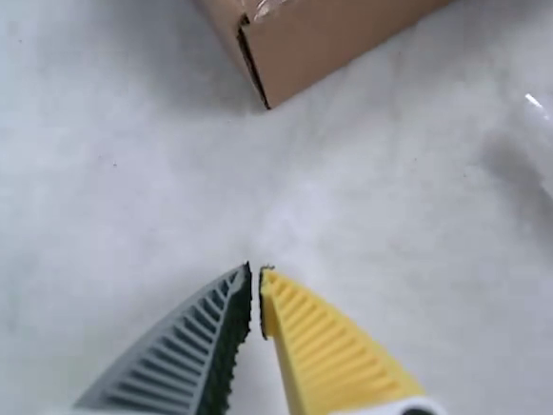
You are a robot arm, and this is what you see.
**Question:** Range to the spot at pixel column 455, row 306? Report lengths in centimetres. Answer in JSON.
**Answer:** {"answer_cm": 14.1}

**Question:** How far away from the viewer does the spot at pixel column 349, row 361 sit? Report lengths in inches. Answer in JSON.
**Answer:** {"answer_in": 3.7}

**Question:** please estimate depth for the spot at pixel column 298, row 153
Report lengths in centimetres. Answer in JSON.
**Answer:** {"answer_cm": 16.2}

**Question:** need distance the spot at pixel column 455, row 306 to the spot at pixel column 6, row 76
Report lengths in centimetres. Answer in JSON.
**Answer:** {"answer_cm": 20.8}

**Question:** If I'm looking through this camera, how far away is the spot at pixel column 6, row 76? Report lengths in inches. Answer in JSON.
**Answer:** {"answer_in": 7.6}

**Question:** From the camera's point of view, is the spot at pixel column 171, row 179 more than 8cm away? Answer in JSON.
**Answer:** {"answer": true}

